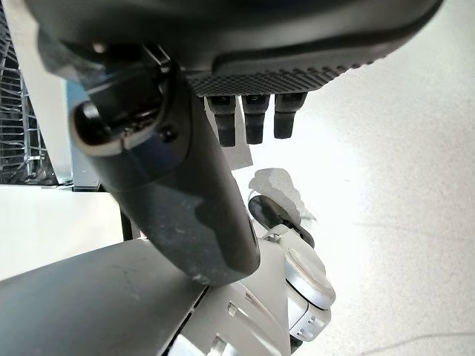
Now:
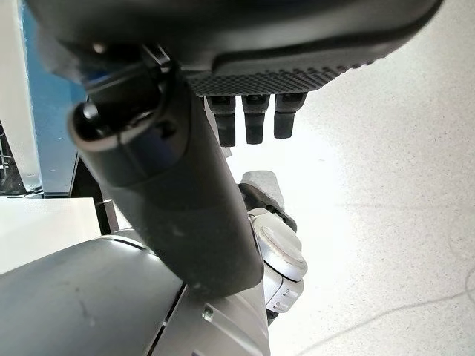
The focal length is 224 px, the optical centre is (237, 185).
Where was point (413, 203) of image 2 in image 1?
[441, 236]
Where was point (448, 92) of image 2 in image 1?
out of view
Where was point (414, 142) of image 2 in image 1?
[450, 171]
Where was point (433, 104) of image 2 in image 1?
out of view
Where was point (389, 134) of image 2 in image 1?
[423, 160]
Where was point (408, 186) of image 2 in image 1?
[438, 217]
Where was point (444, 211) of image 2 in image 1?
out of view
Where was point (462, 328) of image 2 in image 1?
out of view
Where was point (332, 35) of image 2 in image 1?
on the gripper
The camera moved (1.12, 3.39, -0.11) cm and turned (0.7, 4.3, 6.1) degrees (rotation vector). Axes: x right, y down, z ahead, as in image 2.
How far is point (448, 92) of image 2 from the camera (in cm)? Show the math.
Same point in image 1: out of view, so can't triangulate
Depth by eye ≈ 59.8 cm
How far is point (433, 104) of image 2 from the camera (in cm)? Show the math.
Same point in image 1: out of view, so can't triangulate
Depth by eye ≈ 60.3 cm
